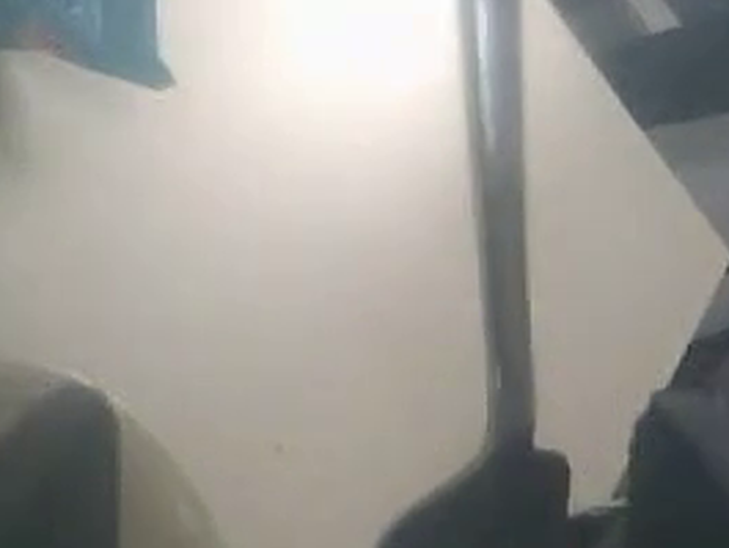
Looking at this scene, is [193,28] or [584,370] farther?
[584,370]

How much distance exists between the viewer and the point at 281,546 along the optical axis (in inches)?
18.56

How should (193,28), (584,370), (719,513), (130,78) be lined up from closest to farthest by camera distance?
(719,513) < (130,78) < (193,28) < (584,370)

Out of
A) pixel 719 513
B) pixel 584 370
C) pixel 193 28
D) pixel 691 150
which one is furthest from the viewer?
pixel 691 150

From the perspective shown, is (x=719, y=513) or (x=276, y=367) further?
(x=276, y=367)

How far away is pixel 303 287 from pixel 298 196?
49 millimetres

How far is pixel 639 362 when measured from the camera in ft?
2.462

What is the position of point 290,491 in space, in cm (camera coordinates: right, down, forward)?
(-2.6, 7.6, 48.7)

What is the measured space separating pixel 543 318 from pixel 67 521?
1.971 ft

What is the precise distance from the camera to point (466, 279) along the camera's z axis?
0.656 metres

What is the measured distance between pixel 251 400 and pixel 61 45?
5.87 inches

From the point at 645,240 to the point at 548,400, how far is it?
0.747 feet

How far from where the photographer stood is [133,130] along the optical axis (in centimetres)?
52.2

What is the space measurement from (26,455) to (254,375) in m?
0.402

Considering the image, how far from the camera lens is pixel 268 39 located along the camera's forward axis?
63.1 centimetres

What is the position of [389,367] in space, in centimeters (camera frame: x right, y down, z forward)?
(1.0, 3.9, 57.0)

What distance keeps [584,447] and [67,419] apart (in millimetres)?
564

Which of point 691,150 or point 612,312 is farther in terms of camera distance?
point 691,150

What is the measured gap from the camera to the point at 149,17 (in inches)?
18.01

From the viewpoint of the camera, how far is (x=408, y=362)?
1.912ft

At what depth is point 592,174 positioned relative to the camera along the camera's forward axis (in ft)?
2.763

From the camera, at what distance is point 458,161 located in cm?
71.4

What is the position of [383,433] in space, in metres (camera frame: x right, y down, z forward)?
(0.008, 0.063, 0.544)
